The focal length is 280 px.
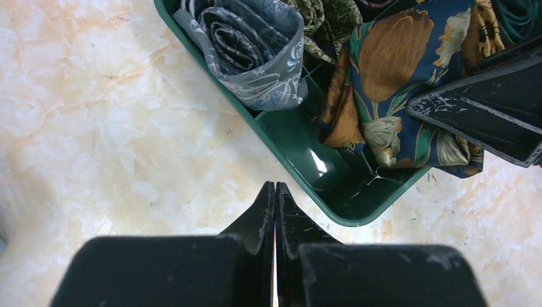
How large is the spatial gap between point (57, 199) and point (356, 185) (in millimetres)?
273

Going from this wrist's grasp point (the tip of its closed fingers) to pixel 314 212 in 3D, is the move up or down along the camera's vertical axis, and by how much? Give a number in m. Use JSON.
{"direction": "down", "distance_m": 0.042}

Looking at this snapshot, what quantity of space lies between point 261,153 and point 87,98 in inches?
6.66

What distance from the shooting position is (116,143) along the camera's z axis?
0.839 feet

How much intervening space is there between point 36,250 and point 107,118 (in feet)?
0.436

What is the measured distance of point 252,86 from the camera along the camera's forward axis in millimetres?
175

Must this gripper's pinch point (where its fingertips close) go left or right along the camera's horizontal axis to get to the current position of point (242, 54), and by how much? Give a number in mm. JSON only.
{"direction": "left", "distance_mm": 23}

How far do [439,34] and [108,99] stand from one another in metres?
0.268

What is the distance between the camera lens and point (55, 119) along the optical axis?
9.68 inches

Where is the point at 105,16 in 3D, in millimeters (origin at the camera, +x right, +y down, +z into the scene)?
(-158, -127, 252)

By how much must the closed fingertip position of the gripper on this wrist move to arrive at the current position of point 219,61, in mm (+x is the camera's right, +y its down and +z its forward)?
(-36, -80, 30)

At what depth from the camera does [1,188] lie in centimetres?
23.9

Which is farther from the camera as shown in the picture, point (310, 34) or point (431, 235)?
point (431, 235)

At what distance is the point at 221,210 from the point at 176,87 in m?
0.127

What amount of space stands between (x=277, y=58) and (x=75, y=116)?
0.673 feet

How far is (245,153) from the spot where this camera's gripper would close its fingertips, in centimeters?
13.4

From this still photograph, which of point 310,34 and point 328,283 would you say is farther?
point 310,34

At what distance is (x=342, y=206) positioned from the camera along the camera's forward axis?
239 mm

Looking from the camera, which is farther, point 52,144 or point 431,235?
point 431,235

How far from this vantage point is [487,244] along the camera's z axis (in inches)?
13.20

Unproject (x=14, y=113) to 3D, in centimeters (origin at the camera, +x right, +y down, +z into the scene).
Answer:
(-22.9, -3.5, 24.0)

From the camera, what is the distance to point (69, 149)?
24.8 cm

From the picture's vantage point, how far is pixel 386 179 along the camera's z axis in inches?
9.13

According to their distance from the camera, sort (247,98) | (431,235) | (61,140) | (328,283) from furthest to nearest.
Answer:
(431,235) → (61,140) → (247,98) → (328,283)

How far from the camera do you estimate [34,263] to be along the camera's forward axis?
24.4 cm

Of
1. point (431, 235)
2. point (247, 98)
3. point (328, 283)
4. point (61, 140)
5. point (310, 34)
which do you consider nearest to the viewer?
point (328, 283)

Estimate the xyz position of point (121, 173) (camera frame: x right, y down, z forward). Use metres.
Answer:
(-0.144, 0.018, 0.257)
